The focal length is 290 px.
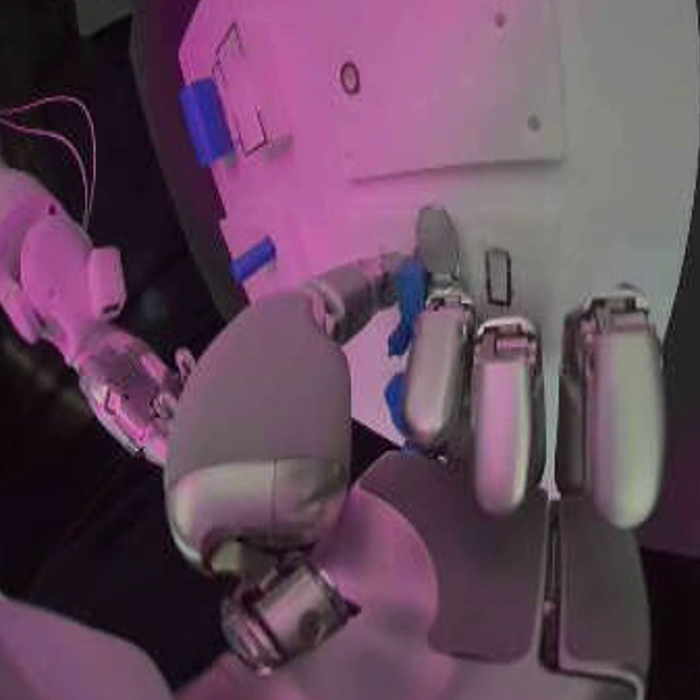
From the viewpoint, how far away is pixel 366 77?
4.09 inches

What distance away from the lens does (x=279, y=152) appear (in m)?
0.190

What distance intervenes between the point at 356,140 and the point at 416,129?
38 mm

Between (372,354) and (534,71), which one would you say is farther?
(372,354)

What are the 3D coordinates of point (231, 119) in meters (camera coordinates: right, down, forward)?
(-0.110, -0.153, 0.201)

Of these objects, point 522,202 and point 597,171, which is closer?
point 597,171

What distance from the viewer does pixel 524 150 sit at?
0.077m

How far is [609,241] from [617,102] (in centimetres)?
4.4

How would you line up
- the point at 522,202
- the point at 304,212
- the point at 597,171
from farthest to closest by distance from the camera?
the point at 304,212 > the point at 522,202 > the point at 597,171

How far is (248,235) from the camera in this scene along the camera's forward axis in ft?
0.937

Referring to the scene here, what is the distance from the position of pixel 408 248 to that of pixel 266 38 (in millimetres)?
146

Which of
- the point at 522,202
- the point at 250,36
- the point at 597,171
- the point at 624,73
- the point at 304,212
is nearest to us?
the point at 624,73

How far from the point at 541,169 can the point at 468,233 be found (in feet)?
0.138

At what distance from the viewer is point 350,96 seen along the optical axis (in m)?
0.116

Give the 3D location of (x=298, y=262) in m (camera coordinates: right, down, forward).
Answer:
(-0.046, -0.060, 0.239)

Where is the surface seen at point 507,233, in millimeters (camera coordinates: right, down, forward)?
(67, -39, 103)

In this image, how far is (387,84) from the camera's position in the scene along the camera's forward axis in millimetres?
99

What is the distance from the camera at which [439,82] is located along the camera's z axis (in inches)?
3.29

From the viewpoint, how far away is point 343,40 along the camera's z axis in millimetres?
100

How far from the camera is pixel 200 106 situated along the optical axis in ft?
0.642

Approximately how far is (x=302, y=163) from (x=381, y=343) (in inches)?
4.92

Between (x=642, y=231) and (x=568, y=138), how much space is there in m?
0.042

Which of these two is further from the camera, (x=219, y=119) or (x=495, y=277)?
(x=219, y=119)
